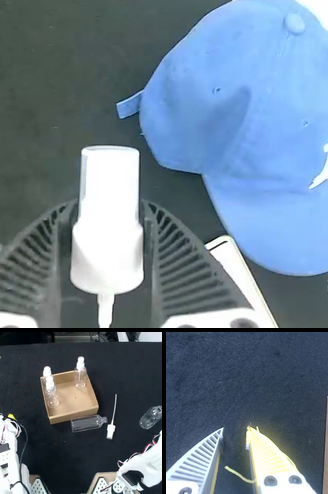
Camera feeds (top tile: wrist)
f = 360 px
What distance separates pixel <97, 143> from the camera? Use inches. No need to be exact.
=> 13 in
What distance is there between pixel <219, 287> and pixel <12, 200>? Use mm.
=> 238 mm
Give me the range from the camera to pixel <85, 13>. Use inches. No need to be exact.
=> 14 in
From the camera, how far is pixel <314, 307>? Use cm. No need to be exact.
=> 35 cm
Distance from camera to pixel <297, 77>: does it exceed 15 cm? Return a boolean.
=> True
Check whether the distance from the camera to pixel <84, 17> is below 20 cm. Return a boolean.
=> False
